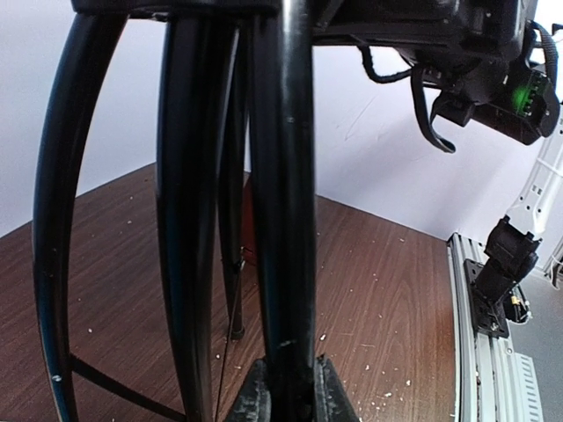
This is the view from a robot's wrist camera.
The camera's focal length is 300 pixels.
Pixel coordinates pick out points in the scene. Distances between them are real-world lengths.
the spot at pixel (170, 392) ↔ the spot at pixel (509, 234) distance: 484 millimetres
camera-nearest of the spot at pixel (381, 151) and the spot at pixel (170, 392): the spot at pixel (170, 392)
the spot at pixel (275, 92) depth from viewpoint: 50 millimetres
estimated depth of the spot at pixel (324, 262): 460 millimetres
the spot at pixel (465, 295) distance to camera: 433 millimetres
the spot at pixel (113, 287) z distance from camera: 328 millimetres
